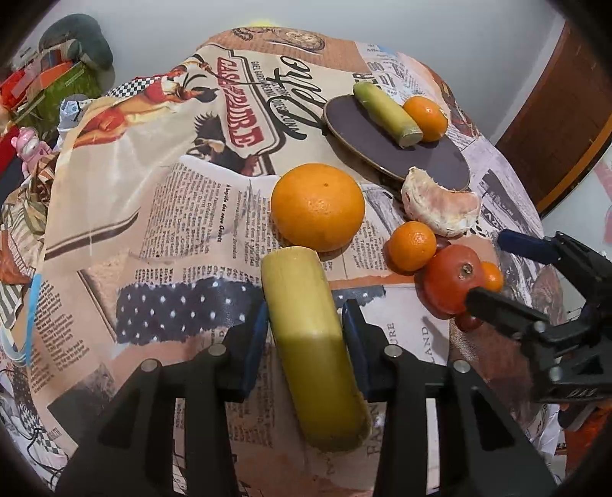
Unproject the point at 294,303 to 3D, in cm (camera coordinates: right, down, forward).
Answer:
(-0.6, 2.7, 10.9)

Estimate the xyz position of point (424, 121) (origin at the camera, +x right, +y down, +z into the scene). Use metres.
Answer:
(0.145, -0.156, 0.236)

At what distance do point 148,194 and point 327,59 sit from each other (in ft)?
1.455

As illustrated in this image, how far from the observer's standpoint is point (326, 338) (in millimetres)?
101

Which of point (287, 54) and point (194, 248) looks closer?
point (194, 248)

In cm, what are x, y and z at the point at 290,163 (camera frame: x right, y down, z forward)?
(-1.5, -7.5, 20.3)

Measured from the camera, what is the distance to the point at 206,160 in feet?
0.584

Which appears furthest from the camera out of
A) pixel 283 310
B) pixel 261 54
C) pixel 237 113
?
pixel 261 54

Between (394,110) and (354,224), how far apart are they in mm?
190

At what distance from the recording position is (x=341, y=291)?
14.9 centimetres

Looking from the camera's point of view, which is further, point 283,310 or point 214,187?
point 214,187

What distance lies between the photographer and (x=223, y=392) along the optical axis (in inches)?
2.48

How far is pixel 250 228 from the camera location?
0.526 ft

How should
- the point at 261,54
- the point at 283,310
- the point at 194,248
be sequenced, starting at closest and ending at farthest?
the point at 283,310 → the point at 194,248 → the point at 261,54

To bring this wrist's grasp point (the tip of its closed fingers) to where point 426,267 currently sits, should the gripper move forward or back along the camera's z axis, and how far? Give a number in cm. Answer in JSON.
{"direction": "forward", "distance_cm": 2.4}

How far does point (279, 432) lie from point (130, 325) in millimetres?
118

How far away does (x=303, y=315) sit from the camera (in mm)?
106

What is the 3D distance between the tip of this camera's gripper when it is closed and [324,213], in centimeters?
5.6

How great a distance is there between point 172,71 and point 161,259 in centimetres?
25.7

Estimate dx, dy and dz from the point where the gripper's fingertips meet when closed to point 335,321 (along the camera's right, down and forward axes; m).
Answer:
(0.014, 0.001, -0.022)

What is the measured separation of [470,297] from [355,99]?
0.285 metres

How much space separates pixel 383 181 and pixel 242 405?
0.698ft

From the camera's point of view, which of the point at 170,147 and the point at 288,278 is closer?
the point at 288,278

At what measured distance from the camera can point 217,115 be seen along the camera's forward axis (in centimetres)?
20.7

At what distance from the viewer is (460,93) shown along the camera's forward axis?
119.7cm

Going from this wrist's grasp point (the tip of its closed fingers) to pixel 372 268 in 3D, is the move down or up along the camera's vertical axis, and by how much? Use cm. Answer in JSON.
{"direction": "up", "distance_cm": 1.9}

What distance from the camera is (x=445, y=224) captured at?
181 millimetres
